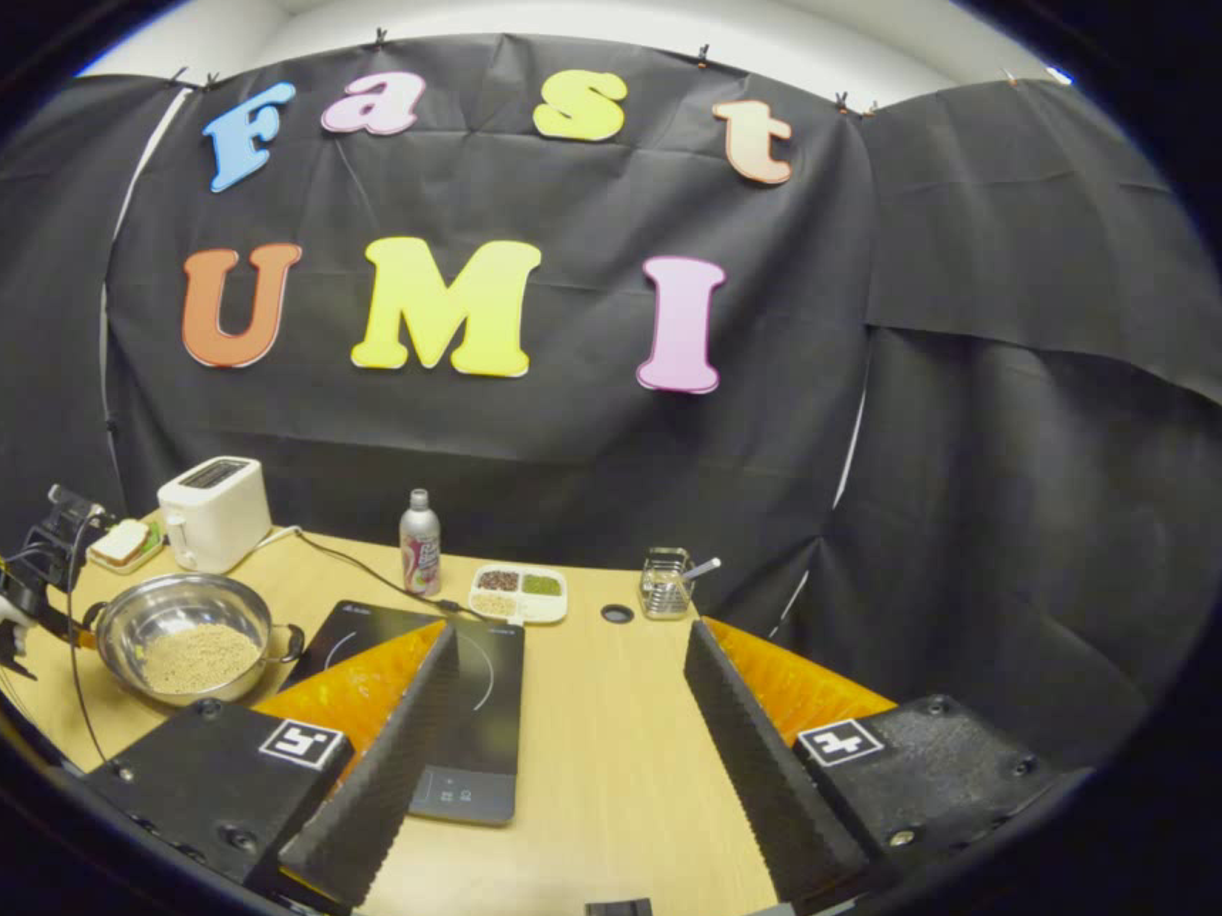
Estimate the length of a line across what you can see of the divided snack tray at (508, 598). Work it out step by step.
Physical span ≈ 15.8 cm
Edges: (472, 590), (567, 597)
Span in the image = sqrt((567 - 472)^2 + (597 - 590)^2) = 95 px
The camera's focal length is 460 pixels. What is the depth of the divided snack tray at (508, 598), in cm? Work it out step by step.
Depth = focal length * physical span / span in the image = 460 * 15.8 / 95 = 76.5 cm
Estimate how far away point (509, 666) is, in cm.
50.5
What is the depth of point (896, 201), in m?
0.708
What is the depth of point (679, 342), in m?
0.866
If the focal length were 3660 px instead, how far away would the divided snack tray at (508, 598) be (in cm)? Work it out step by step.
Depth = focal length * physical span / span in the image = 3660 * 15.8 / 95 = 608.7 cm
